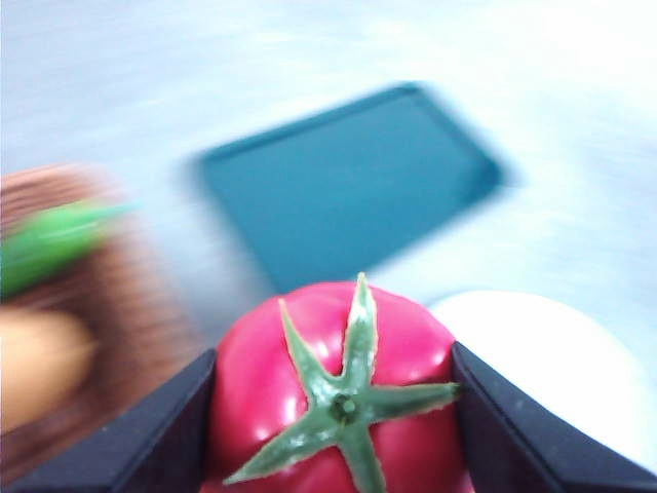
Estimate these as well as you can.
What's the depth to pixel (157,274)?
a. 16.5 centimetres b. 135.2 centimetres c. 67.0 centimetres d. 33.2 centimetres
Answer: d
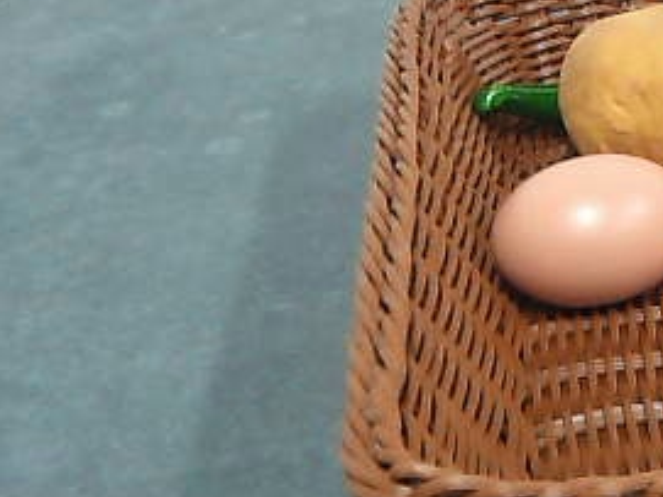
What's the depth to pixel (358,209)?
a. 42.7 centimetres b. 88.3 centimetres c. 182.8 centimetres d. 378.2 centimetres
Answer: a
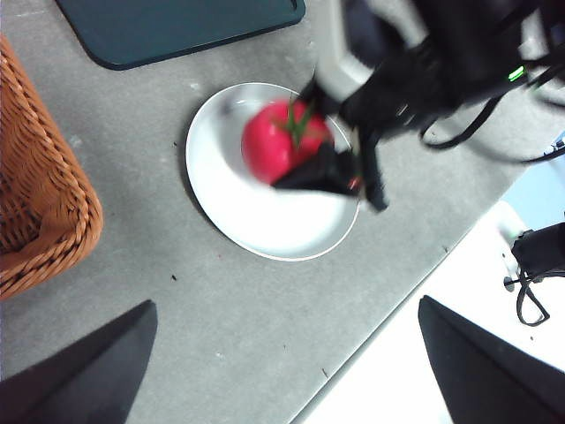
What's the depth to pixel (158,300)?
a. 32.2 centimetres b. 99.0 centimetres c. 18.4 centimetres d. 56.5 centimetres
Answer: a
